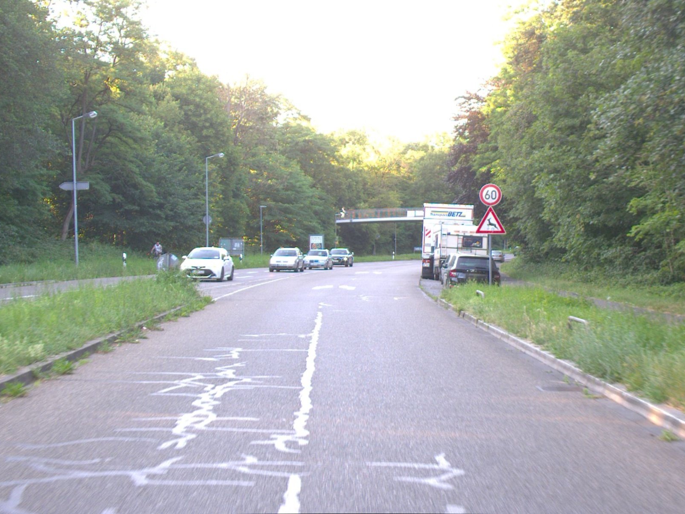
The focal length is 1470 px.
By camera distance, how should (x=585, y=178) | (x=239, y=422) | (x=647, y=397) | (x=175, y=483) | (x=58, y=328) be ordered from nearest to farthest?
(x=175, y=483)
(x=239, y=422)
(x=647, y=397)
(x=58, y=328)
(x=585, y=178)

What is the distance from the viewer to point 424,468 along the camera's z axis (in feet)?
33.6

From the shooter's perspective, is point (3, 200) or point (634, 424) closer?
point (634, 424)

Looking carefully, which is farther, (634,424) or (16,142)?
(16,142)

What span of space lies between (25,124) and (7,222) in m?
6.00

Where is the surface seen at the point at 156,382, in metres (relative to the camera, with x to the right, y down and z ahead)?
(-2.09, 1.40, 16.53)

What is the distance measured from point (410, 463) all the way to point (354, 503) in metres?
1.73

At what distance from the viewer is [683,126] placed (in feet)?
60.4

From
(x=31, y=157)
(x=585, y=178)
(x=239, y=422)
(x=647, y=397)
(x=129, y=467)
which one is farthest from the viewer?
(x=31, y=157)

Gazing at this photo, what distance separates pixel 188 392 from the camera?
1549 cm

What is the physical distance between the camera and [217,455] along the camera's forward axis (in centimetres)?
1082

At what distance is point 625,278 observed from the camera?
165 feet

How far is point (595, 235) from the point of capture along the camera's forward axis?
56.1m

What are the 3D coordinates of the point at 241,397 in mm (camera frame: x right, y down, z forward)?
(-1031, 1422, 14943)

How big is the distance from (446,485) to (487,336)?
16.0 meters

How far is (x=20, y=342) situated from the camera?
17686 mm

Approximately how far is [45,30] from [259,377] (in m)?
54.7

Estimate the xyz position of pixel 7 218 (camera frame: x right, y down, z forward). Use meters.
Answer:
(-16.68, -1.92, 73.09)

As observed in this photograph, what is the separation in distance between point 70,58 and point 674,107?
53658 mm

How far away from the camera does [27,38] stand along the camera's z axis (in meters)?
67.1

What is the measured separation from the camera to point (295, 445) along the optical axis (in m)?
11.4

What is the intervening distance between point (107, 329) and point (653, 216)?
109 feet
